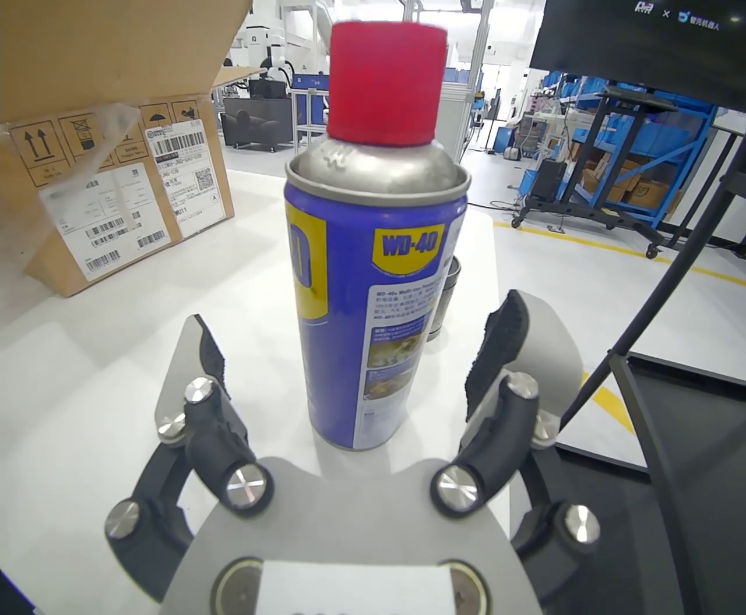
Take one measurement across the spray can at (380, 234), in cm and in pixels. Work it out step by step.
Actual size ≈ 5.7 cm
Opposite edges: (285, 206), (452, 256)
Size in the image = √((452 - 285)² + (256 - 206)²) = 174 px
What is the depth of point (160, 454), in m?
0.08
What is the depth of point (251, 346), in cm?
23.8
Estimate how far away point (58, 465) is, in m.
0.16
